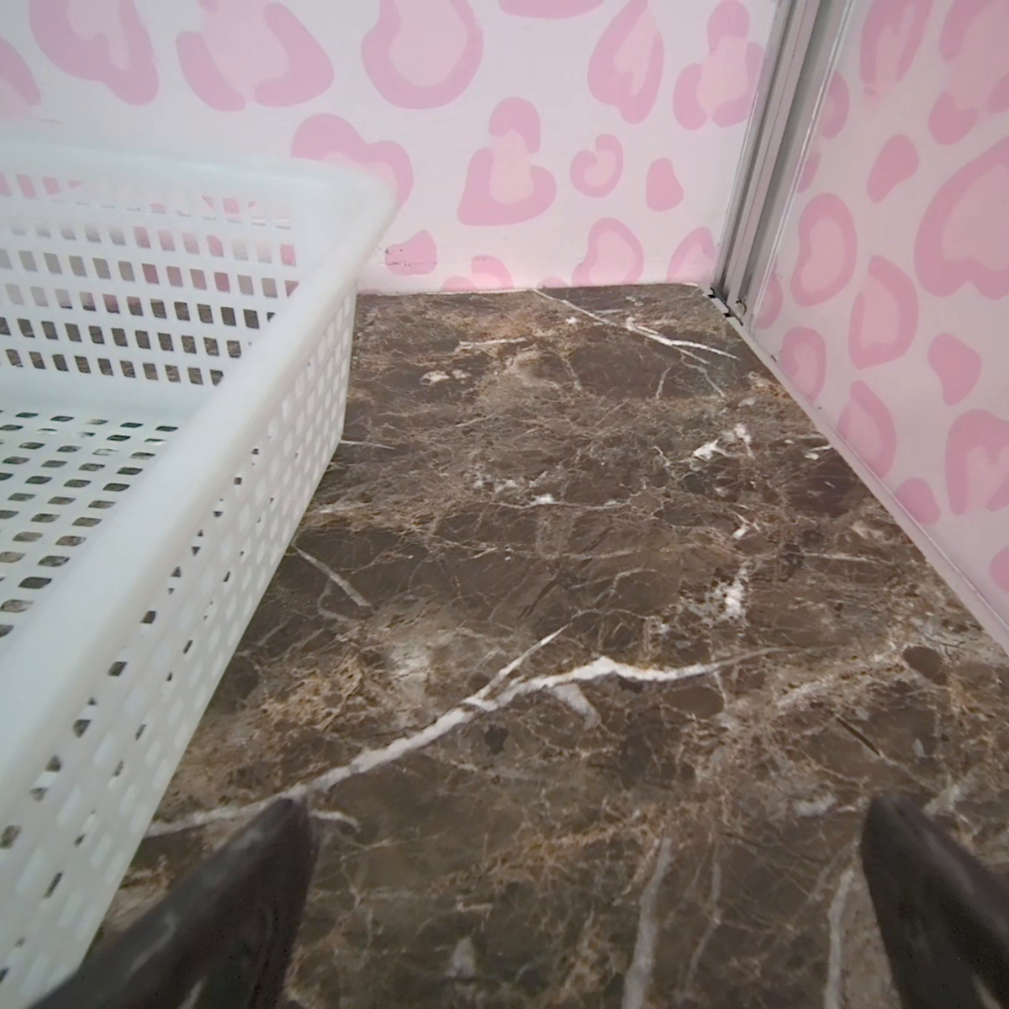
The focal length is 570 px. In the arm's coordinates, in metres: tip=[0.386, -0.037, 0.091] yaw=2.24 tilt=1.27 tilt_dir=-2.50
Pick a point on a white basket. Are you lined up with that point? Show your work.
White basket: at (43, 499)
Where the gripper would land, going straight down: (558, 946)
Error right in the image ≈ -0.221 m
Error up in the image ≈ 0.144 m
Image right, in the arm's axes = (cos(yaw), sin(yaw)) = (cos(2.24), sin(2.24)) = (-0.620, 0.784)
Image up, in the arm's axes = (-sin(yaw), cos(yaw)) = (-0.784, -0.620)
Move = error right × image right + error up × image up = -0.221 × (-0.620, 0.784) + 0.144 × (-0.784, -0.620) = (0.024, -0.263) m
Target = tip + move = (0.386, -0.037) + (0.024, -0.263) = (0.410, -0.300) m
Length of the move = √(0.024² + (-0.263)²) = 0.264 m
Lined up (within 0.02 m)? 0.264 ≥ 0.02, so no
